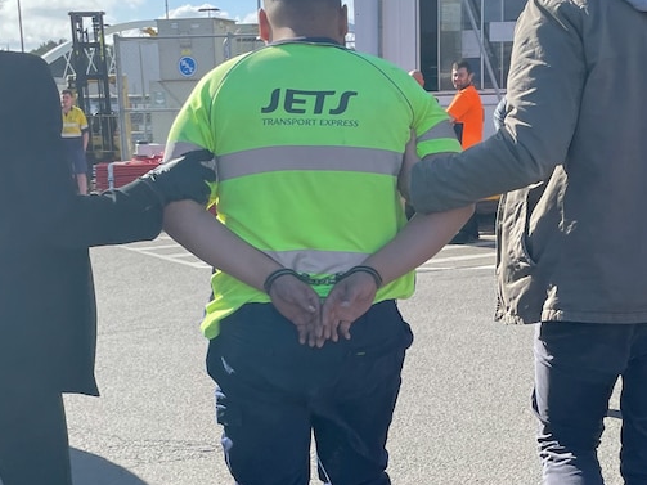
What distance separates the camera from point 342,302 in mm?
2091

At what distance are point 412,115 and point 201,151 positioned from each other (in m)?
0.55

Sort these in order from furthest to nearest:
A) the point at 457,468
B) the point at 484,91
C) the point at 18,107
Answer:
the point at 484,91
the point at 457,468
the point at 18,107

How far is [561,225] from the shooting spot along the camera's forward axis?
2.37 metres

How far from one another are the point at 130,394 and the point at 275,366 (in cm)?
298

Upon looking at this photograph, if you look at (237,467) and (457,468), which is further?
(457,468)

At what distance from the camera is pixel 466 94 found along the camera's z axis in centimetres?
928

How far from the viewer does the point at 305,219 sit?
7.06 feet

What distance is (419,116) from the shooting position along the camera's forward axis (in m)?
2.28

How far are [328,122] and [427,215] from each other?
1.19 feet

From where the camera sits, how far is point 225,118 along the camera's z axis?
2.16 m

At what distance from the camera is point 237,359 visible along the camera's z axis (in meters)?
2.16

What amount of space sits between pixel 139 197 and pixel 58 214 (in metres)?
0.21

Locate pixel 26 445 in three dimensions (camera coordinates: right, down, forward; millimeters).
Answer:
(-720, 492, 2131)

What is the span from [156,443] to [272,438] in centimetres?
222

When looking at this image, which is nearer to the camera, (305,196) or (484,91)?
(305,196)

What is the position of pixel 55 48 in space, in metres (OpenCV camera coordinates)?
(-7.27, -5.28, 23.53)

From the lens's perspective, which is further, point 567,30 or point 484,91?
point 484,91

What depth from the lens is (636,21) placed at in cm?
224

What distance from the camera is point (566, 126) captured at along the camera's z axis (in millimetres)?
2237

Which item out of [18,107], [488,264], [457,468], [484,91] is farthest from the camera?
[484,91]

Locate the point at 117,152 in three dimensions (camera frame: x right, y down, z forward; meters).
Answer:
(-4.17, -1.82, 17.61)

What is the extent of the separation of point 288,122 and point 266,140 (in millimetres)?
70
